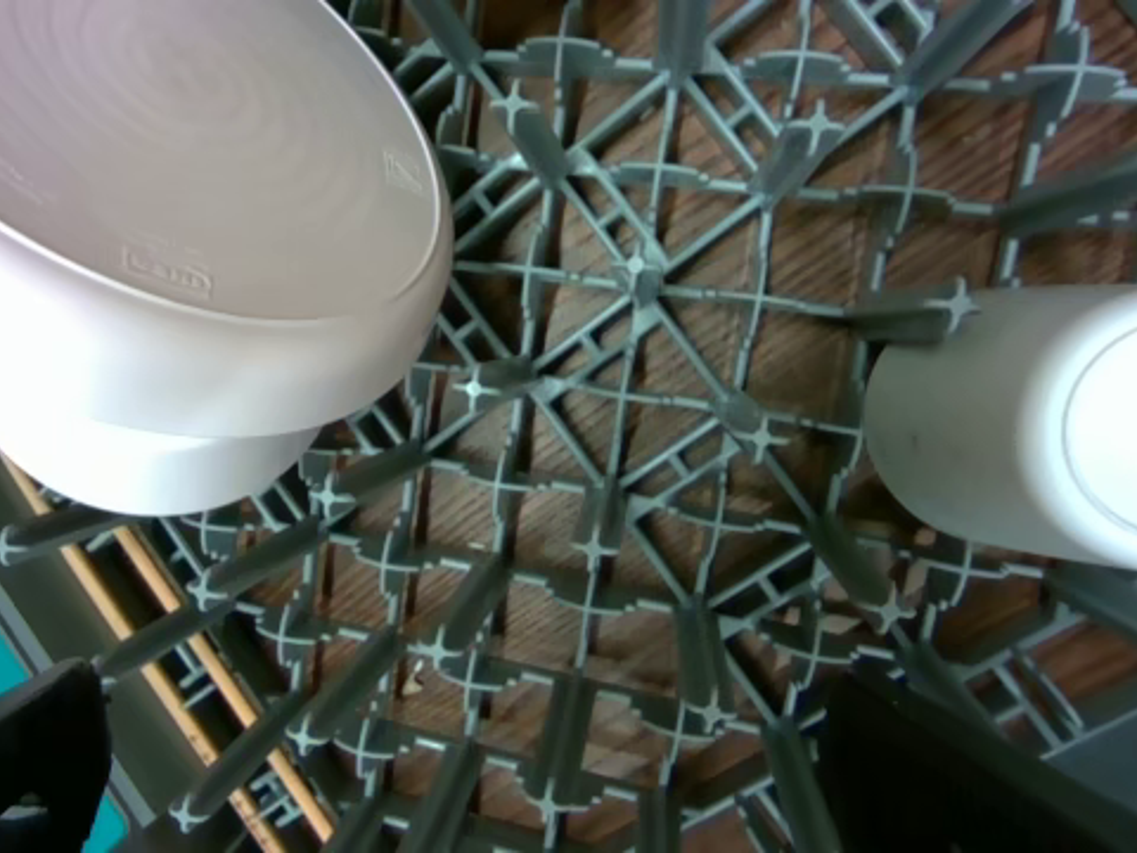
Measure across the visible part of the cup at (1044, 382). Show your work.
True size ≈ 6.2 cm
Opposite edges: (1044, 287), (1044, 555)
Apparent size = 555 − 287 = 268 px
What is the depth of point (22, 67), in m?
0.15
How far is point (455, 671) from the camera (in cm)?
28.1
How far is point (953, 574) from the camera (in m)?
0.24
